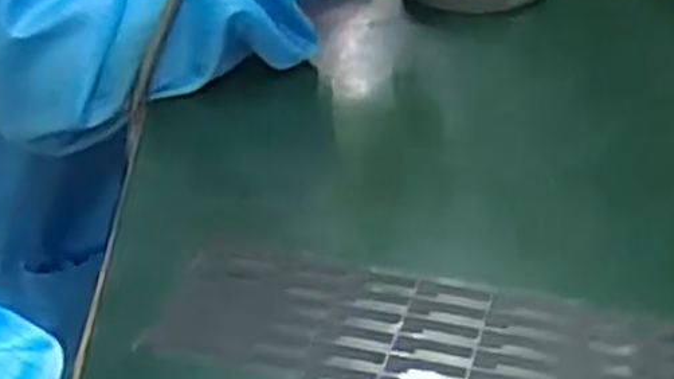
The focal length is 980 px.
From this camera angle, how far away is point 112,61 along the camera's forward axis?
62.5cm

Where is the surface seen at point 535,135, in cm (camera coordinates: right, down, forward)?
(12.3, -3.4, 60.2)

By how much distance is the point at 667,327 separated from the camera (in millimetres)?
441

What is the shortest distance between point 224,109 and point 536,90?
20.3 cm

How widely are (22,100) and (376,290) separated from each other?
264 mm

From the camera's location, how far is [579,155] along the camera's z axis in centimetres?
58.4

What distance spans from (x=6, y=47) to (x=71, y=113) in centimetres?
5.2

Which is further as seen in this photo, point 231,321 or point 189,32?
point 189,32

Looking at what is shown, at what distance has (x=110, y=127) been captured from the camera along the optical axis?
614 millimetres

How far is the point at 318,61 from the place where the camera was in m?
0.678

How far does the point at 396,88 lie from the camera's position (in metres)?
0.672

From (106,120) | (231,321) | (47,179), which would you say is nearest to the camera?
(231,321)

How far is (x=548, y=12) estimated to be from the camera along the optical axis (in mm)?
718

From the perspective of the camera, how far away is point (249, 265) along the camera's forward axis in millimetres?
503

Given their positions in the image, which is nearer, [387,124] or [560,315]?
[560,315]

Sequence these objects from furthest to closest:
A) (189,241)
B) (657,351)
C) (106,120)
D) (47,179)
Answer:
1. (47,179)
2. (106,120)
3. (189,241)
4. (657,351)

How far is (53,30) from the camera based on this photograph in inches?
23.60

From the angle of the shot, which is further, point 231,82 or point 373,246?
point 231,82

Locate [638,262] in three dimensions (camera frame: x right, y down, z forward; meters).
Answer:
(0.160, 0.039, 0.511)

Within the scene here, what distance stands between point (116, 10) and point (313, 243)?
0.707 ft

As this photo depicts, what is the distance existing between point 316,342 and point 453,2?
35.7 cm

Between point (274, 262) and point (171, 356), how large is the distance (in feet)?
0.234

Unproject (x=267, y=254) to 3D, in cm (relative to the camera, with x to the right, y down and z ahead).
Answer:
(-3.4, 3.3, 50.8)
